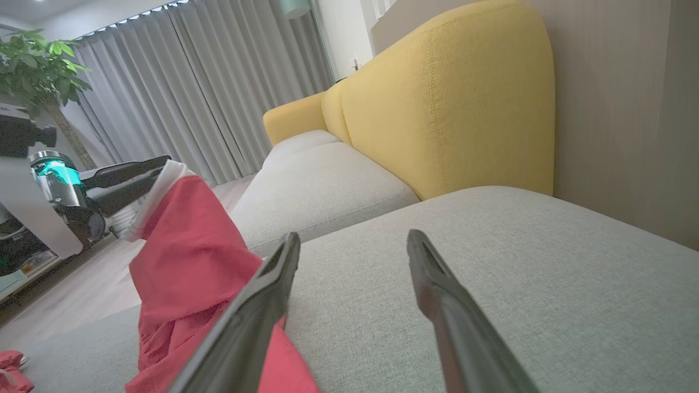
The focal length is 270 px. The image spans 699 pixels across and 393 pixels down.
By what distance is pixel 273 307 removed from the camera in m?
0.079

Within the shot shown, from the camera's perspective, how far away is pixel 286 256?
0.094 m

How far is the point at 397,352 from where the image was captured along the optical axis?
22.4cm

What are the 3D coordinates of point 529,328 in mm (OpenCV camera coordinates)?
(143, 88, 211)

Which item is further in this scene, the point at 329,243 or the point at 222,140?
the point at 222,140

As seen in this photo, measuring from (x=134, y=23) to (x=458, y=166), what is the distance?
3978mm

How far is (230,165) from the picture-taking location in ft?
11.453

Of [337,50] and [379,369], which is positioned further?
[337,50]

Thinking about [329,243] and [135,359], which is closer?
[135,359]

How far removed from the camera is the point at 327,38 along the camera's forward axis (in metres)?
2.792

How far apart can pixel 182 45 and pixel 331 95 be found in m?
2.393

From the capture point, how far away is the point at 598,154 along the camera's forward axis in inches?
21.12

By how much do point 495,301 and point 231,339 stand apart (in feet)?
0.799

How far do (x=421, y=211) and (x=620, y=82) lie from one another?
0.430m

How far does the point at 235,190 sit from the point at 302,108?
3.784ft

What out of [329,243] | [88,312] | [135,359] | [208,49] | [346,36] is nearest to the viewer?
[135,359]

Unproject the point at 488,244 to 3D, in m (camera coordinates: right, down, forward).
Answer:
(0.163, 0.031, 0.317)

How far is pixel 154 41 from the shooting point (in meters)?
2.901

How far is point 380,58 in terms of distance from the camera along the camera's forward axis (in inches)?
32.09

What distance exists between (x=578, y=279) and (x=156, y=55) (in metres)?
4.088

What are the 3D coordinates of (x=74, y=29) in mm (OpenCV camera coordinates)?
(-3007, -2064, 2720)

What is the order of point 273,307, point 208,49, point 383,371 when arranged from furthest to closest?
point 208,49
point 383,371
point 273,307

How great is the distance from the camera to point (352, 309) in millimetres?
277
